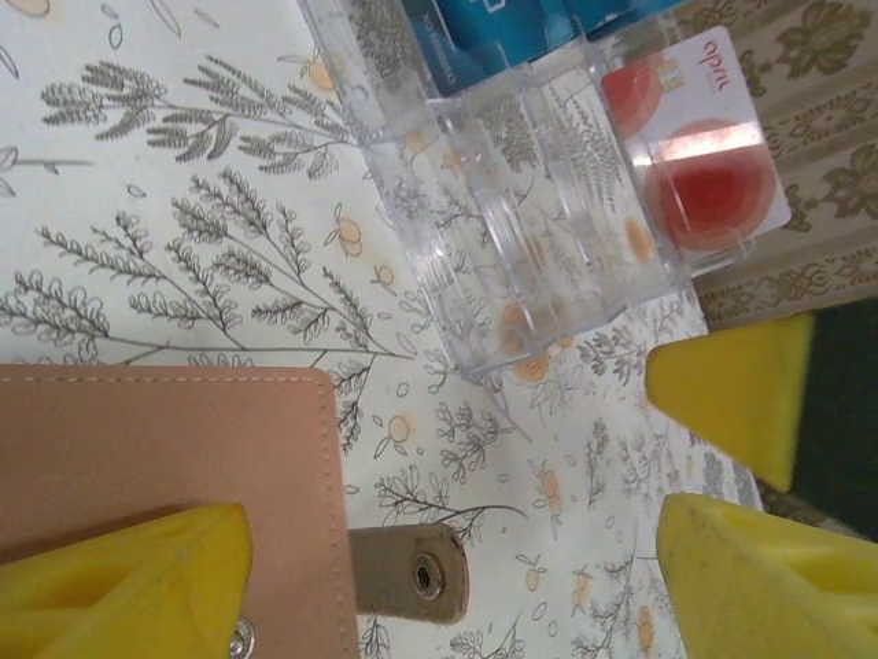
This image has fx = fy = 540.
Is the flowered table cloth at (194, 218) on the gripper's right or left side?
left

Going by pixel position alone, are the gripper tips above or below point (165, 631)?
above

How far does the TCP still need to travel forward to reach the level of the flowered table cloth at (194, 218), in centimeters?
approximately 7.1 centimeters

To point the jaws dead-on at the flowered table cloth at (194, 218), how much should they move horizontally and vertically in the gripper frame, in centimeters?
6.9 centimeters to the left, 3.7 centimeters up

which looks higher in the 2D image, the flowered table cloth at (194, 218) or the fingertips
the flowered table cloth at (194, 218)

